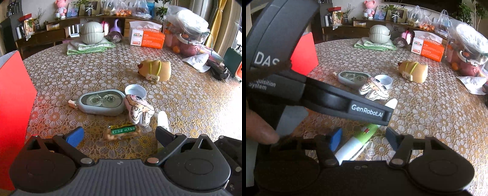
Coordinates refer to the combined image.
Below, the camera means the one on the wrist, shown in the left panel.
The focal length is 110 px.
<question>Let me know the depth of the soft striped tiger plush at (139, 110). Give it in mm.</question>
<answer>About 151 millimeters</answer>
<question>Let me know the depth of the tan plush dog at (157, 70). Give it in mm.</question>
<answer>About 216 millimeters</answer>
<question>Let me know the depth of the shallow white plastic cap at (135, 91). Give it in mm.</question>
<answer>About 206 millimeters</answer>
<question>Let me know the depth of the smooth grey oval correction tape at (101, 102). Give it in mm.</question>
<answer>About 178 millimeters</answer>
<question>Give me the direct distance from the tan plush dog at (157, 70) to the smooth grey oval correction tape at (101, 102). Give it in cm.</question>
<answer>About 12.9 centimeters</answer>
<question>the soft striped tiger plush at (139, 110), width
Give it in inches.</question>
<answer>About 1.6 inches</answer>
